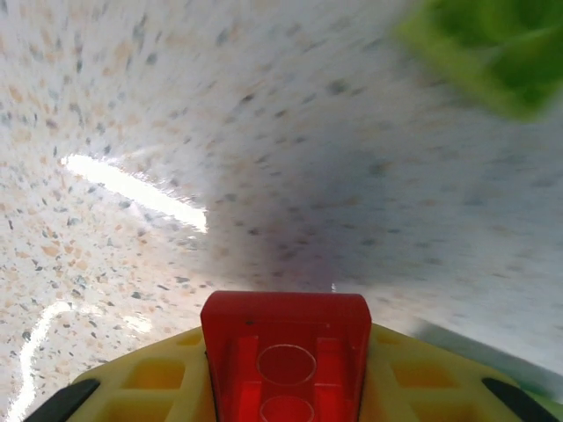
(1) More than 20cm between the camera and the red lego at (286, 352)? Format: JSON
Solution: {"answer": false}
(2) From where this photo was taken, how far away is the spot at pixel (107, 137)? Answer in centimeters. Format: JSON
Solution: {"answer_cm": 9.5}
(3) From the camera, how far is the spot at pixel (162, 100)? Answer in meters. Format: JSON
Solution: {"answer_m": 0.090}
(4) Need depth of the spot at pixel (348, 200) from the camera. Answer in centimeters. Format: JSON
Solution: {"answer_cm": 9.8}
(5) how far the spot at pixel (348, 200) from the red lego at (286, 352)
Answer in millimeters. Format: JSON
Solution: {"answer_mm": 46}
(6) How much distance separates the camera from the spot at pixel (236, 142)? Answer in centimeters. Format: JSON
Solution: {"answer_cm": 9.3}
